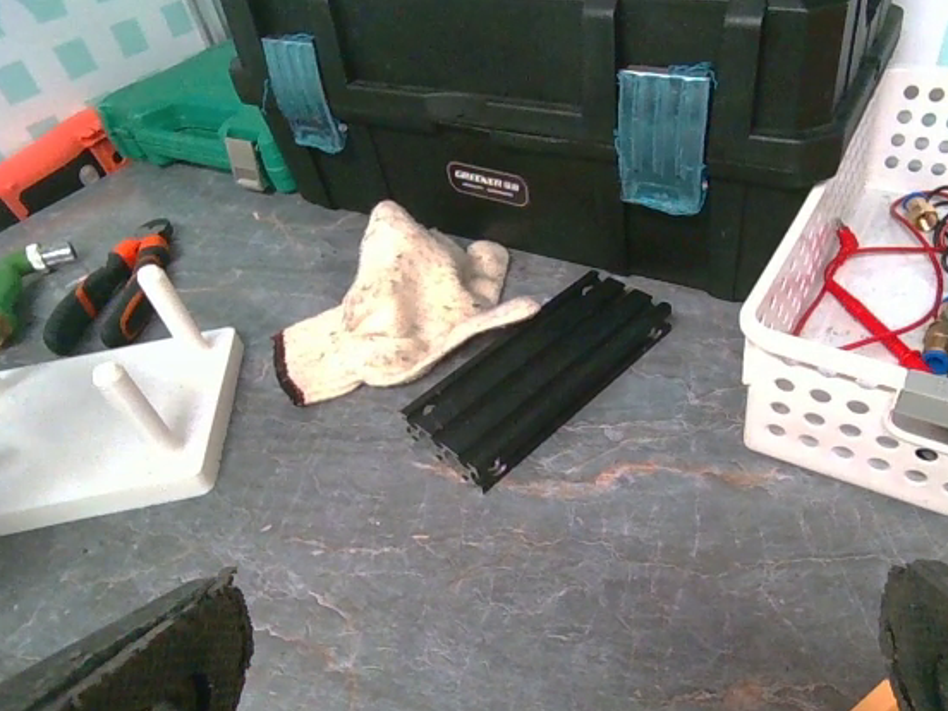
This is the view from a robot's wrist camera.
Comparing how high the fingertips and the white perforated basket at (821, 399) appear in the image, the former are lower.
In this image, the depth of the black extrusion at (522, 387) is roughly 0.34 m.
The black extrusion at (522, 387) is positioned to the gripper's left.
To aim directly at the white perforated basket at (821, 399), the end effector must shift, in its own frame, down.
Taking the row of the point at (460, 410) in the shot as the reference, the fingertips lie below it.
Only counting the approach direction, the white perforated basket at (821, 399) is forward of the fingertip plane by 0.17 m.
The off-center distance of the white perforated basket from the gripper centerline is 0.11 m right.
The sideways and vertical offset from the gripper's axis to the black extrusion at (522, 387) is 0.01 m left and 0.08 m down.
